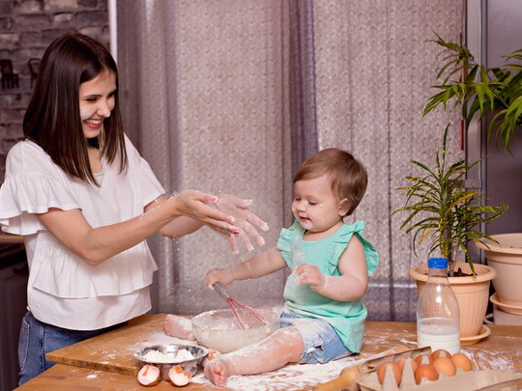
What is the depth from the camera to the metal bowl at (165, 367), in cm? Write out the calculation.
Edge pixels: (134, 356), (207, 352)
Real size across the line of sight: about 15.8 cm
Size in the image = sqrt((207 - 134)^2 + (356 - 352)^2) = 73 px
Focal length: about 710 px
Distance = focal length * real size / size in the image = 710 * 15.8 / 73 = 153.7 cm
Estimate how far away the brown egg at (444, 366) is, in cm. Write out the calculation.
Edge pixels: (432, 366), (455, 366)
Real size across the line of sight: about 4.2 cm
Size in the image = 455 - 432 = 23 px
Distance = focal length * real size / size in the image = 710 * 4.2 / 23 = 129.7 cm
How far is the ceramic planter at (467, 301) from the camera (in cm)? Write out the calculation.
Edge pixels: (409, 274), (495, 274)
Real size across the line of sight: about 20.6 cm
Size in the image = 495 - 409 = 86 px
Distance = focal length * real size / size in the image = 710 * 20.6 / 86 = 170.1 cm
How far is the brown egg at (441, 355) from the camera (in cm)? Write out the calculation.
Edge pixels: (429, 359), (451, 355)
Real size across the line of sight: about 4.2 cm
Size in the image = sqrt((451 - 429)^2 + (359 - 355)^2) = 22 px
Distance = focal length * real size / size in the image = 710 * 4.2 / 22 = 135.5 cm
